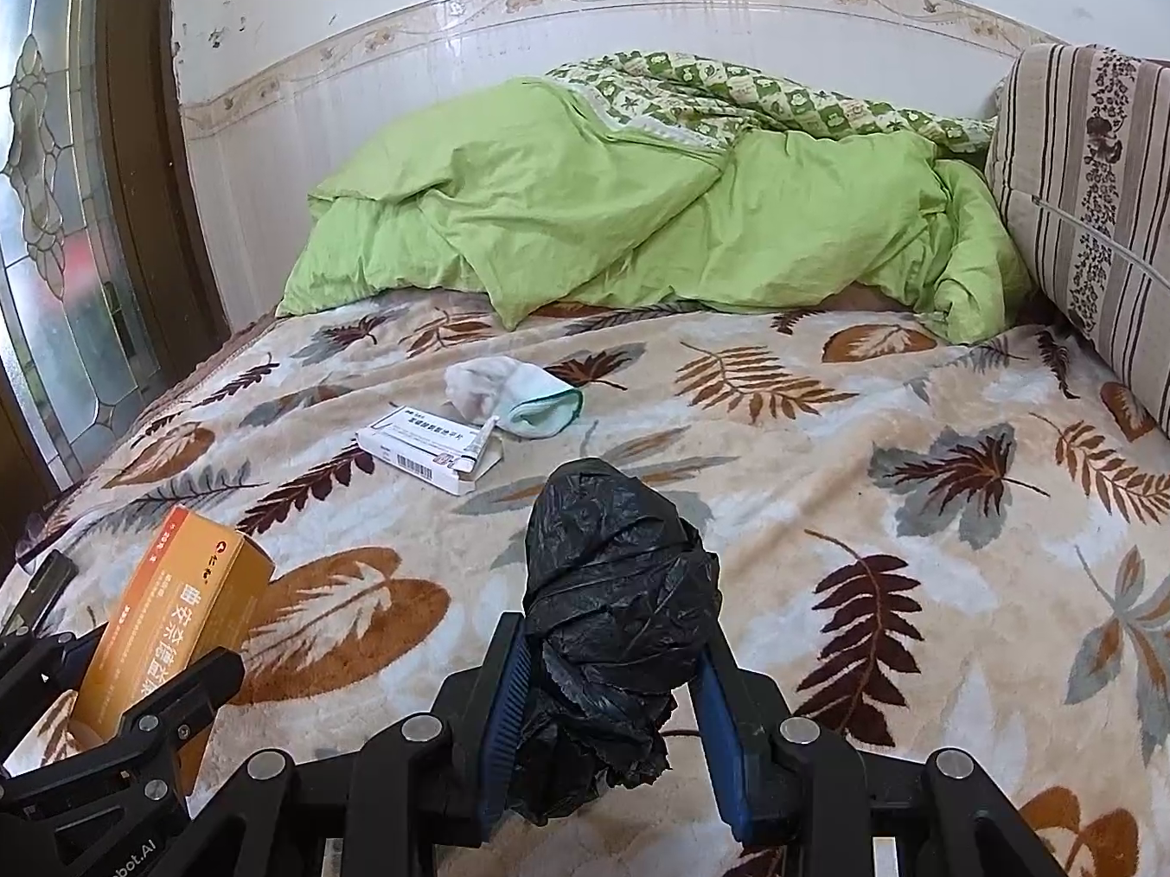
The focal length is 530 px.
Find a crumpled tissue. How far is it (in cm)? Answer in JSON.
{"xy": [483, 383], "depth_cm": 38.8}
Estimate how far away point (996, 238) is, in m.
0.461
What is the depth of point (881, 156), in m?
0.529
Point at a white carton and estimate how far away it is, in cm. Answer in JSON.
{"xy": [429, 447], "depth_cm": 36.3}
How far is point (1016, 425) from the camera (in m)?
0.349
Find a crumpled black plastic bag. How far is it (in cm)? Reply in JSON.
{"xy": [615, 617], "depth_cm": 10.1}
